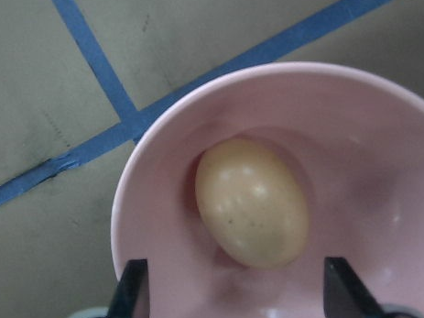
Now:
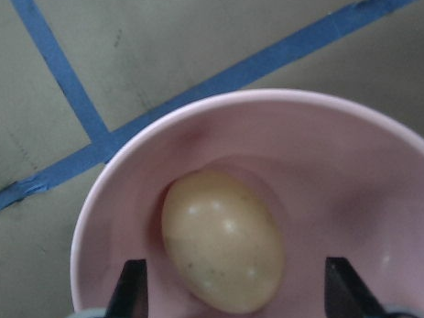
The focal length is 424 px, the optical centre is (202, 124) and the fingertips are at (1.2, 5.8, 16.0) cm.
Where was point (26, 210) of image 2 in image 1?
[59, 185]
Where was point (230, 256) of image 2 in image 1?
[259, 216]
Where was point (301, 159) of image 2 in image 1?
[321, 131]
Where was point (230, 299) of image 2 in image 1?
[259, 256]
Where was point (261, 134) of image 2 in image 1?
[282, 107]
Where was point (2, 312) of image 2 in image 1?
[36, 281]
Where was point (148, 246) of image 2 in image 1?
[181, 212]
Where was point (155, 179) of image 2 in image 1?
[185, 149]
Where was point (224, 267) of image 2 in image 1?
[254, 226]
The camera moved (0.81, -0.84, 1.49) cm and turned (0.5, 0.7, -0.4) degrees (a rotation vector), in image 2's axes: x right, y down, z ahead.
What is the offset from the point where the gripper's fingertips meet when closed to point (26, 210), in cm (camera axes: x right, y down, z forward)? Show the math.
Match in image 1: (59, 185)
Lens distortion: small
Corrected for the turn = (59, 185) rotated by (-0.5, -0.7, 0.4) degrees = (53, 188)
Disparity in x = 53 - 26 = 27 px
Pixels from centre = 53 - 202 = -149 px
Depth = (focal length * move right - pixels from centre * move ahead) / disparity = (424 * 0.81 - (-149) * 1.49) / 27 = (343.44 - (-222.01)) / 27 = 565.45 / 27 = 20.9 cm
Right of the camera = (x - centre x) * depth / focal length = (26 - 202) * 20.9 / 424 = -8.7 cm
Down from the camera = (y - centre y) * depth / focal length = (210 - 124) * 20.9 / 424 = 4.2 cm
Offset = (right, down, depth) - fingertips = (-8.7, 4.2, 20.9) - (1.2, 5.8, 16.0) = (-9.9, -1.6, 4.9) cm
Would closing now pinch that exact spot? no
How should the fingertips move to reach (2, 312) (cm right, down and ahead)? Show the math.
Match in image 1: (36, 281)
Lens distortion: small
Corrected for the turn = (36, 281) rotated by (-0.5, -0.7, 0.4) degrees = (28, 285)
Disparity in y = 285 - 312 = -27 px
Pixels from centre = 285 - 124 = 161 px
Depth = (focal length * move down - pixels from centre * move ahead) / disparity = (424 * (-0.84) - 161 * 1.49) / (-27) = (-356.16 - 239.89) / (-27) = -596.05 / (-27) = 22.1 cm
Right of the camera = (x - centre x) * depth / focal length = (2 - 202) * 22.1 / 424 = -10.4 cm
Down from the camera = (y - centre y) * depth / focal length = (312 - 124) * 22.1 / 424 = 9.8 cm
Offset = (right, down, depth) - fingertips = (-10.4, 9.8, 22.1) - (1.2, 5.8, 16.0) = (-11.6, 4.0, 6.1) cm
Would closing now pinch that exact spot? no
